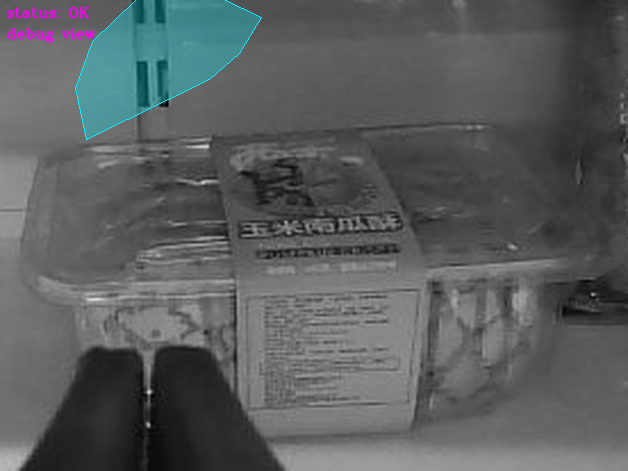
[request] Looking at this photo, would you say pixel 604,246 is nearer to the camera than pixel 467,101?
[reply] yes
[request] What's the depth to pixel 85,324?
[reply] 0.445 meters
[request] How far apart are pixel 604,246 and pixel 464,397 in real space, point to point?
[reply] 0.084 meters
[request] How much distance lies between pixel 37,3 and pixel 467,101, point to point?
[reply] 0.241 meters
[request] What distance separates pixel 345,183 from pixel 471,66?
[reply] 0.162 meters
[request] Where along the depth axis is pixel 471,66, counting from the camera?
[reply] 0.619 meters
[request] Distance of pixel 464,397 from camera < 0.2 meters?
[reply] no
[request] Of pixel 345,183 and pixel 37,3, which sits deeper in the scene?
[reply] pixel 37,3
